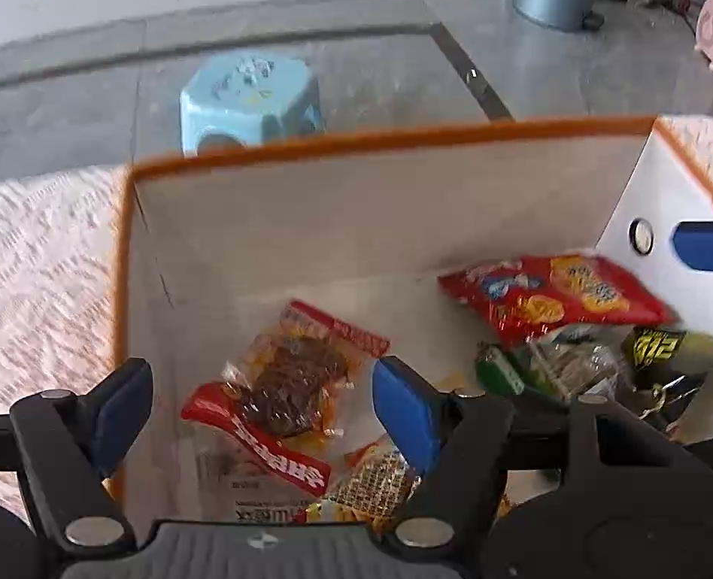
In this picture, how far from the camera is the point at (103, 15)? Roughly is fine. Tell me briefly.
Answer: Approximately 129 cm.
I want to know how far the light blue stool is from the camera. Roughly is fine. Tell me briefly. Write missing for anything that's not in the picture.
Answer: Somewhere near 88 cm.
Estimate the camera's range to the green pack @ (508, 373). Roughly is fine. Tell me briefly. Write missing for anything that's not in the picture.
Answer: Looks like 28 cm.
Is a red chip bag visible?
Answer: Yes.
